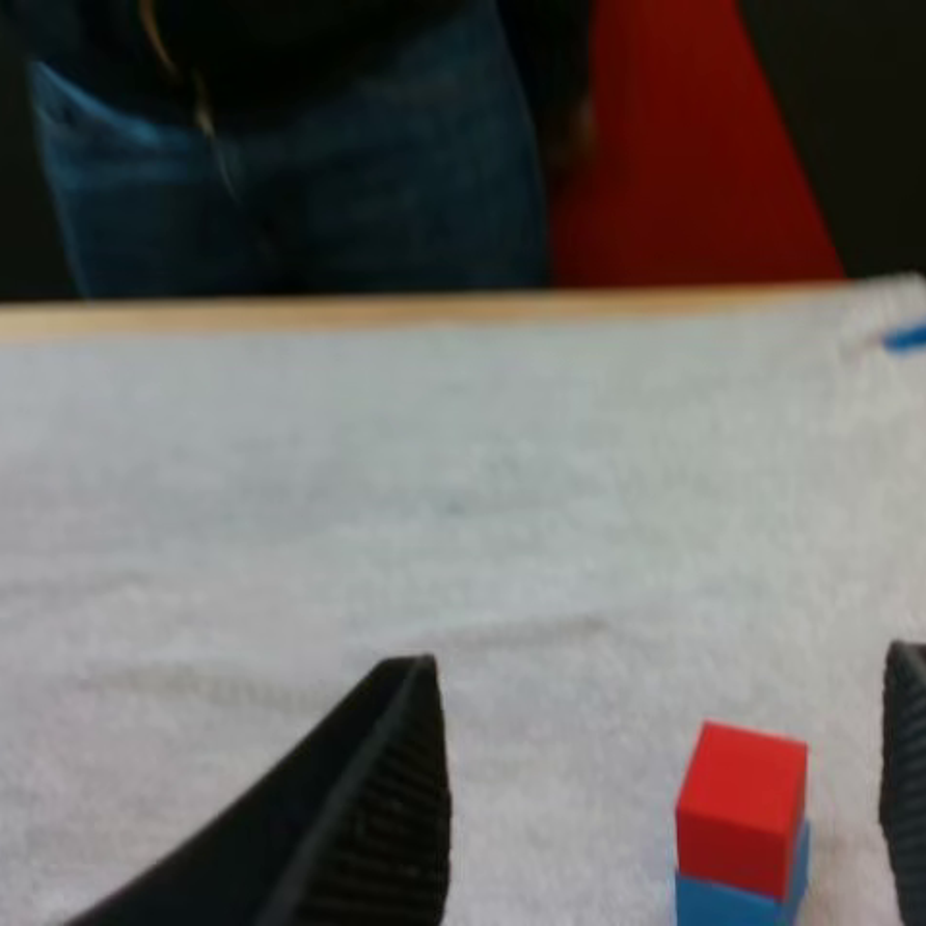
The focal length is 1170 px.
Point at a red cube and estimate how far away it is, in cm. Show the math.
Position in the image: (745, 789)
Edge pixels: (724, 884), (757, 734)
Span in the image = √((757 - 724)² + (884 - 734)²) = 154 px
Actual span ≈ 5.3 cm
Depth = focal length · actual span / span in the image = 1170 · 5.3 / 154 = 40.3 cm
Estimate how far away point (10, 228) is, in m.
1.10
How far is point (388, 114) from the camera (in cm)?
83.5
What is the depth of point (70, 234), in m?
0.93
